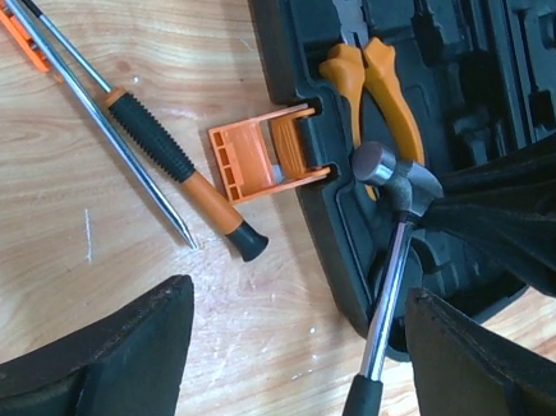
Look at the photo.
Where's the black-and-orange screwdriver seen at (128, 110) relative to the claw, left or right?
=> Left.
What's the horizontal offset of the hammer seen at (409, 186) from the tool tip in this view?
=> Right by 5.2cm.
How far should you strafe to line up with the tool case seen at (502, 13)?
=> Right by 11.5cm.
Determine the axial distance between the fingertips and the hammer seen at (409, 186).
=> About 8.9cm.
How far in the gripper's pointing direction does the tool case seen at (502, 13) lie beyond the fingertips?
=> About 20.2cm.
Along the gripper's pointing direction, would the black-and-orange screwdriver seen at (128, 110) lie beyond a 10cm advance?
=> Nope.
